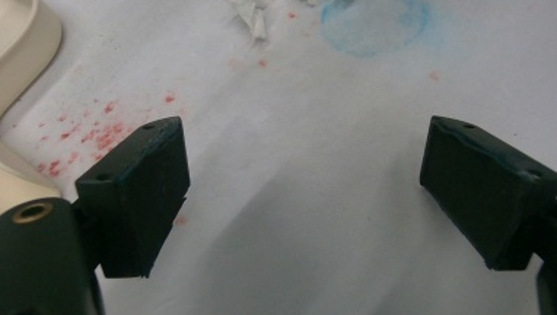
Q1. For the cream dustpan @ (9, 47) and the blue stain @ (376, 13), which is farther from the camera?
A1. The cream dustpan, I'd say.

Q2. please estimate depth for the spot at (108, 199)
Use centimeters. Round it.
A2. Somewhere near 7 cm.

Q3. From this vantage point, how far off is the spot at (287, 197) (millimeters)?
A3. Looks like 113 mm.

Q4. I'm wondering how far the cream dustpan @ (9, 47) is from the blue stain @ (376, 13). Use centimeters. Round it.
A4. Just about 18 cm.

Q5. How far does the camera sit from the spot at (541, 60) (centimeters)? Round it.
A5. Close to 11 cm.

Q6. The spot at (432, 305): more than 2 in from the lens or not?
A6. yes

